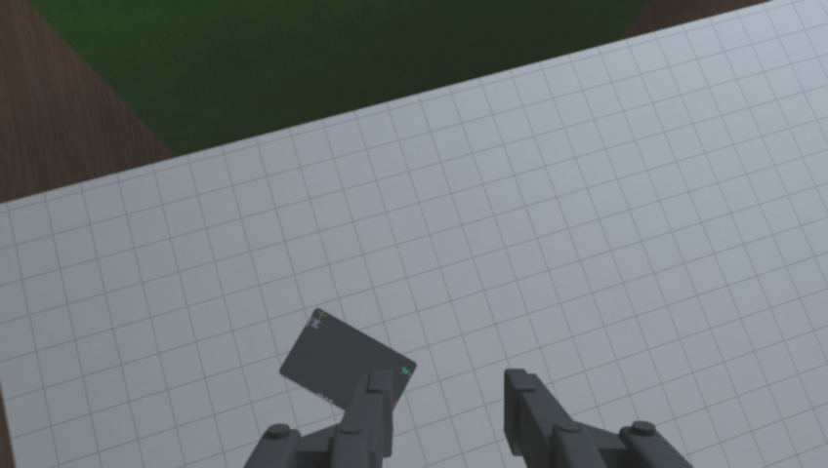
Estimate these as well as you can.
[INFO] the card at (341, 360) forward offset from the gripper tips along the approach axis: 26.2 centimetres
[INFO] the surface at (19, 367) forward offset from the gripper tips along the approach axis: 24.7 centimetres
[INFO] the surface at (495, 345) forward offset from the gripper tips along the approach axis: 27.4 centimetres
[INFO] the surface at (62, 241) forward offset from the gripper tips along the approach axis: 27.5 centimetres
[INFO] Own-frame vertical fingertip shift toward the surface at (62, 241): up
